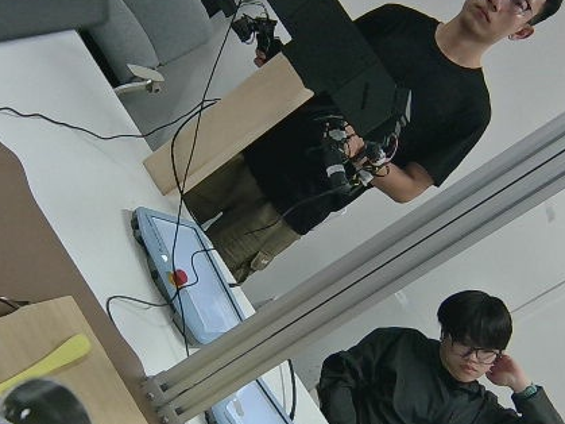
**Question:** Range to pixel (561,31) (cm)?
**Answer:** Estimated at 239.1 cm.

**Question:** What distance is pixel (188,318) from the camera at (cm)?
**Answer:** It's about 109.0 cm away.

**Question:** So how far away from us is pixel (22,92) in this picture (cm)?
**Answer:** Around 113.4 cm.

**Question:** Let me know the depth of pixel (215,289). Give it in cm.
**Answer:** That's 124.9 cm.

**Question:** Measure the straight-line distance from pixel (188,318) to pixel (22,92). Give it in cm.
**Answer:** They're about 50.7 cm apart.

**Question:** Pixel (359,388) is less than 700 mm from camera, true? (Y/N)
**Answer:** N

